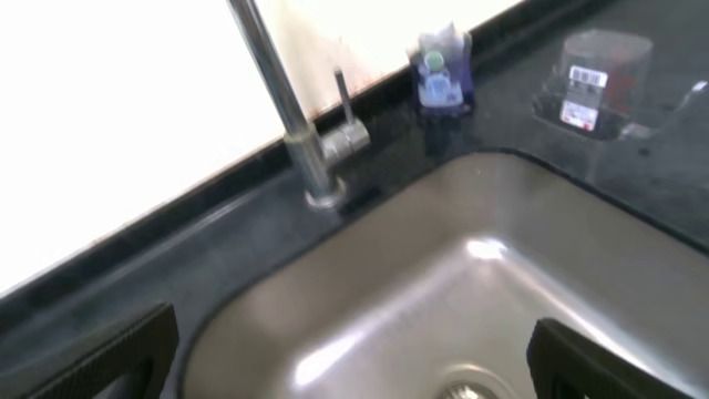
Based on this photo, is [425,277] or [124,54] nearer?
[124,54]

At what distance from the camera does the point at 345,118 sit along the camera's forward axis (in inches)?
15.74

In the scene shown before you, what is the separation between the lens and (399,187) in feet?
1.204

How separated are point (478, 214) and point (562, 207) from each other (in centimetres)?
9.1

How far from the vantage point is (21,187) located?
1.042 feet

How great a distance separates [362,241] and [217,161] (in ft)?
0.580

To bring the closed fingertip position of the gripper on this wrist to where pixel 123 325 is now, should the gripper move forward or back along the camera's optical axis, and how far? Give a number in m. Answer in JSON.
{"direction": "back", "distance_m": 0.021}

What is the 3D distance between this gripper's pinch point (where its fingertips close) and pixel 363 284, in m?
0.310

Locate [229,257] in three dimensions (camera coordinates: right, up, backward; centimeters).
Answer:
(-12.5, -5.4, -36.1)

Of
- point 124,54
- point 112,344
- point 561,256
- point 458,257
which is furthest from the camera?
point 458,257

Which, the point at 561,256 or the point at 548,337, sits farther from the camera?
the point at 561,256

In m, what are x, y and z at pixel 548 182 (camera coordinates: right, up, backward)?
(0.189, 0.021, -0.350)

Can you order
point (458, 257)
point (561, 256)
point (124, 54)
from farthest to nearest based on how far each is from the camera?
point (458, 257)
point (561, 256)
point (124, 54)

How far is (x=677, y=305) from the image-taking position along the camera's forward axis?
278 millimetres

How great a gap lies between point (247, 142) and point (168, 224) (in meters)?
0.122

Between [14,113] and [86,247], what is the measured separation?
0.465ft

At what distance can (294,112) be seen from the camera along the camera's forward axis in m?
0.317

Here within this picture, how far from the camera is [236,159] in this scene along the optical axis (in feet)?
1.284

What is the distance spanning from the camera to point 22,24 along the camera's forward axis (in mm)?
262

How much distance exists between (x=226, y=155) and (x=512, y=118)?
31.0cm

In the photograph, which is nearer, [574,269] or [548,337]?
[548,337]

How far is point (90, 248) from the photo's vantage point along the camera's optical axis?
365 mm

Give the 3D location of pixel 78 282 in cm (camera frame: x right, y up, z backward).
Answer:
(-28.9, -8.2, -37.4)

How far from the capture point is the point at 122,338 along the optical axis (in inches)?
2.92

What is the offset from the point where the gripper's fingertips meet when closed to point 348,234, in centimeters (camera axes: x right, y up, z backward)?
(-0.7, -0.2, -26.2)

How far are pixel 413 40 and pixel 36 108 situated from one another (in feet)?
1.156

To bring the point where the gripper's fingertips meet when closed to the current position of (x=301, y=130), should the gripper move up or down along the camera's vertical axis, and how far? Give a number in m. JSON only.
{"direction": "up", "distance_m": 0.095}
